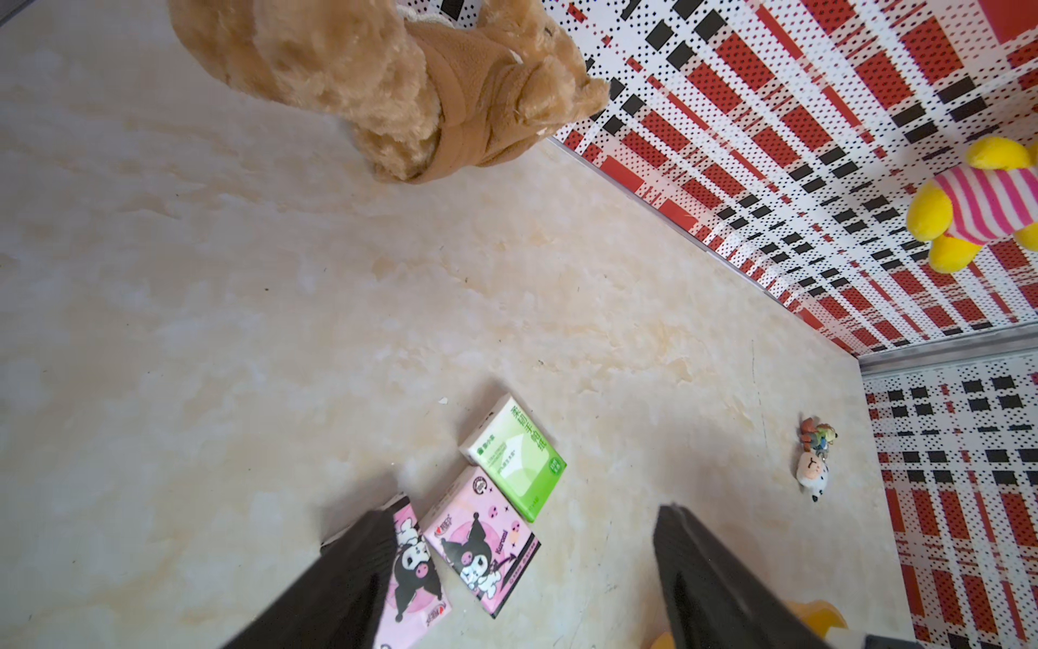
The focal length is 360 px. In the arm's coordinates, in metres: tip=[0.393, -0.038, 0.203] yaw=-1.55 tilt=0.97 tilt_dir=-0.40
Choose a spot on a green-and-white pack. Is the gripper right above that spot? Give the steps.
Green-and-white pack: at (506, 444)
Spot straight below the gripper: (380, 498)
Offset right in the image ≈ 0.081 m
Offset up in the image ≈ 0.034 m
Image right, in the arm's axes = (cos(yaw), sin(yaw)) = (cos(-1.55), sin(-1.55)) = (0.021, -1.000)
Image up, in the arm's axes = (-sin(yaw), cos(yaw)) = (1.000, 0.021)
Move = offset right * image right + offset up * image up = 0.081 * (0.021, -1.000) + 0.034 * (1.000, 0.021) = (0.036, -0.080) m
Goal = tip + move = (0.393, -0.038) + (0.036, -0.080) = (0.429, -0.118) m
Distance to move = sqrt(0.036^2 + (-0.080)^2) = 0.088 m
Lined up (within 0.02 m)? 0.088 >= 0.02, so no
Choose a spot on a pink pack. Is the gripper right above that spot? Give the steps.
Pink pack: at (477, 532)
Spot straight below the gripper: (380, 498)
Offset right in the image ≈ 0.061 m
Offset up in the image ≈ -0.020 m
Image right, in the arm's axes = (cos(yaw), sin(yaw)) = (cos(-1.55), sin(-1.55)) = (0.021, -1.000)
Image up, in the arm's axes = (-sin(yaw), cos(yaw)) = (1.000, 0.021)
Move = offset right * image right + offset up * image up = 0.061 * (0.021, -1.000) + (-0.020) * (1.000, 0.021) = (-0.019, -0.061) m
Goal = tip + move = (0.393, -0.038) + (-0.019, -0.061) = (0.374, -0.099) m
Distance to move = sqrt((-0.019)^2 + (-0.061)^2) = 0.064 m
Lined up (within 0.02 m)? 0.064 >= 0.02, so no
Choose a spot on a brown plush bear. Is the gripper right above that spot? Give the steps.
Brown plush bear: at (448, 98)
Spot straight below the gripper: (380, 498)
Offset right in the image ≈ -0.008 m (as if seen from straight overhead; perspective puts the point's pixel right of the landing spot)
Offset up in the image ≈ 0.235 m
Image right, in the arm's axes = (cos(yaw), sin(yaw)) = (cos(-1.55), sin(-1.55)) = (0.021, -1.000)
Image up, in the arm's axes = (-sin(yaw), cos(yaw)) = (1.000, 0.021)
Move = offset right * image right + offset up * image up = -0.008 * (0.021, -1.000) + 0.235 * (1.000, 0.021) = (0.235, 0.013) m
Goal = tip + move = (0.393, -0.038) + (0.235, 0.013) = (0.628, -0.025) m
Distance to move = sqrt(0.235^2 + 0.013^2) = 0.235 m
Lined up (within 0.02 m)? 0.235 >= 0.02, so no
